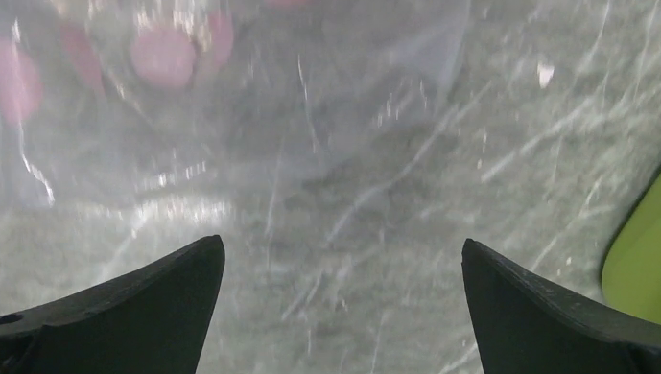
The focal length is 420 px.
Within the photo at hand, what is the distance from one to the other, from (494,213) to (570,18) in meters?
0.119

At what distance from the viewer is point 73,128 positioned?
0.202m

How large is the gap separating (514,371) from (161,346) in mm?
88

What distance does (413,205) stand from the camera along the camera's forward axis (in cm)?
24.5

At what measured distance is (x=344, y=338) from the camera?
0.271m

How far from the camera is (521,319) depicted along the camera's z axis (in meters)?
0.092

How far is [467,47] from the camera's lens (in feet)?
0.713

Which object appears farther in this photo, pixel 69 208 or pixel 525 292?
pixel 69 208

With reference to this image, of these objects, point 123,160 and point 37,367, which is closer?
point 37,367

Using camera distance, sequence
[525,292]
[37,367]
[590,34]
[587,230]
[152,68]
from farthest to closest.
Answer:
[587,230]
[590,34]
[152,68]
[525,292]
[37,367]

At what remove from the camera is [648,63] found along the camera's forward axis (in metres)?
0.237

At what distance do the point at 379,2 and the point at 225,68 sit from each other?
0.081 metres

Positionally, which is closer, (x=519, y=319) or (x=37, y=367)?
(x=37, y=367)

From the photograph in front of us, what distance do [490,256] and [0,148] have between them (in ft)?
0.714

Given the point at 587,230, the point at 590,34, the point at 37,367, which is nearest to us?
the point at 37,367

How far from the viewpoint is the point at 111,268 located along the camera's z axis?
22.8 centimetres

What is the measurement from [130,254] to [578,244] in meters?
0.284

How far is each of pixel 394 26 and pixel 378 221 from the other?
0.107 meters

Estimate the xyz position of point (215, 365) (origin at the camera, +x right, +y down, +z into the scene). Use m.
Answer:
(-0.072, 0.113, 0.261)

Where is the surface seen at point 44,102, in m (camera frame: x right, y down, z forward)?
(-0.129, -0.038, 0.196)

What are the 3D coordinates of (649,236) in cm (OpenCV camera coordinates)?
(20.2, 3.1, 24.6)

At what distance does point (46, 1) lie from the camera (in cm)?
18.3

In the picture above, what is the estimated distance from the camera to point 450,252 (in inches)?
10.28
